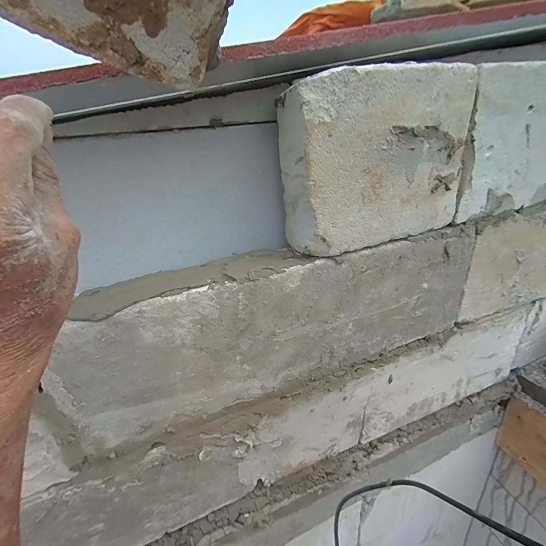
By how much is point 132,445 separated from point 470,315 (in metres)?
0.594

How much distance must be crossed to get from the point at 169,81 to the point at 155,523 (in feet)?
1.926

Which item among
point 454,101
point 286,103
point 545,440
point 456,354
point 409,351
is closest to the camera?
point 286,103

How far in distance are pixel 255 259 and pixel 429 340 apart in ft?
1.220

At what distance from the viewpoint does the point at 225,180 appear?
388 millimetres

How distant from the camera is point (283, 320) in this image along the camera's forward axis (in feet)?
1.242

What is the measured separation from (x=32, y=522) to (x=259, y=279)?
41.3 cm

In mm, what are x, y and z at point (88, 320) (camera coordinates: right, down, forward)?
(-183, 47, 284)

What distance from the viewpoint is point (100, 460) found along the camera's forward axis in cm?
35.5

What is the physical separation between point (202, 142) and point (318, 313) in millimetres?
268

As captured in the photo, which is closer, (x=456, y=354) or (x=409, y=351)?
(x=409, y=351)

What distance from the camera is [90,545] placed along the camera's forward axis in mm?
408

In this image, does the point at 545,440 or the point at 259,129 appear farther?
the point at 545,440

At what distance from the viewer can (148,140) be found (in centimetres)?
33.9

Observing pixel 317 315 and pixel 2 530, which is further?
pixel 317 315

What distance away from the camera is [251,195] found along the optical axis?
1.338ft

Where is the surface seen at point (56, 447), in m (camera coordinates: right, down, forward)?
(-0.244, 0.197, 0.326)

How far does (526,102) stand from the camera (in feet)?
1.324

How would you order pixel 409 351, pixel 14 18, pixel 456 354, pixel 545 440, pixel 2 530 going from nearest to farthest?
pixel 2 530, pixel 14 18, pixel 409 351, pixel 456 354, pixel 545 440

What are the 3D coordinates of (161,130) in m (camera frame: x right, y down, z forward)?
(-0.132, -0.169, 0.341)

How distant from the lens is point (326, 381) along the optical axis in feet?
1.495

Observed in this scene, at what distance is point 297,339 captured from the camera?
400 mm

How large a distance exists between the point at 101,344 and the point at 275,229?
26.8cm
